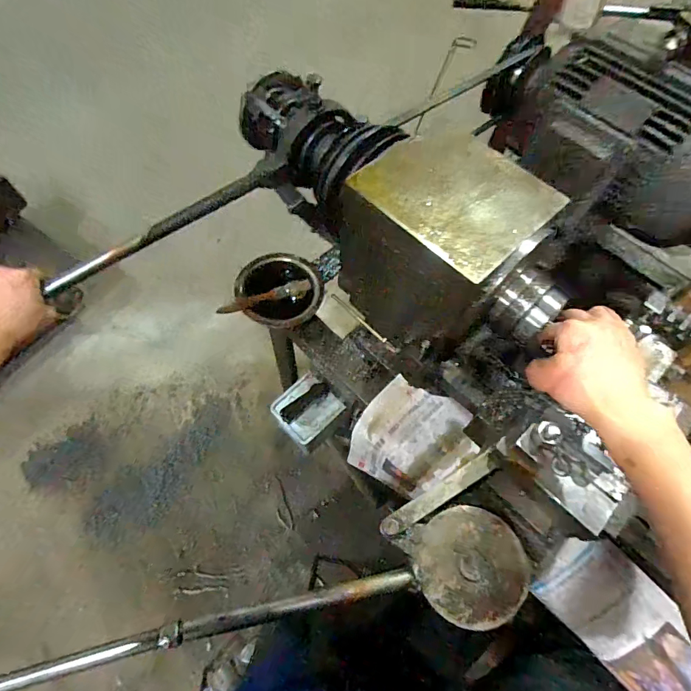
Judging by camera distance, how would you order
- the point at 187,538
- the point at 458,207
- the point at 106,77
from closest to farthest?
1. the point at 458,207
2. the point at 106,77
3. the point at 187,538

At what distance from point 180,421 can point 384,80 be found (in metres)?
1.564

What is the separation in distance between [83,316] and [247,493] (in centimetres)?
90.6

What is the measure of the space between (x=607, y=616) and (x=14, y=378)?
1674mm

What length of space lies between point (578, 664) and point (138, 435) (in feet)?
4.252

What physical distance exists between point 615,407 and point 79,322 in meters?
1.666

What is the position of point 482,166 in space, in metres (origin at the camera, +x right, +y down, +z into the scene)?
(0.145, -0.190, 0.446)

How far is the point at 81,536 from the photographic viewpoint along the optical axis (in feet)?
3.753

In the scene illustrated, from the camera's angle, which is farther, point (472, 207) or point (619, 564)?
point (619, 564)

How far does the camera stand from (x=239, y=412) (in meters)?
1.404

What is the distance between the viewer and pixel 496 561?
0.387 meters

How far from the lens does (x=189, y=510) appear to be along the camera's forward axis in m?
1.249

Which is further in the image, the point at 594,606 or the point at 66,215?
the point at 66,215

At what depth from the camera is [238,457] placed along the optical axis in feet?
4.412

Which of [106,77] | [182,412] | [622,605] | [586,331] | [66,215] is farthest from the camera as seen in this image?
[182,412]

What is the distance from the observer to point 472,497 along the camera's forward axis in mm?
435

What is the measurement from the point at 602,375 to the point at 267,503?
110.5 cm

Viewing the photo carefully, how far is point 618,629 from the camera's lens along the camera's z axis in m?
0.508

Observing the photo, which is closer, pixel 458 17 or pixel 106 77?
pixel 106 77

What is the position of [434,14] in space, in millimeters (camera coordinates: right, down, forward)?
(333, -1237, 1569)

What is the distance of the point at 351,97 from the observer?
173.8 centimetres

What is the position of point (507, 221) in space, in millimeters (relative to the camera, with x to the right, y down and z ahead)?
(158, -121, 410)

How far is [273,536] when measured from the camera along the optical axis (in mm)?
1204
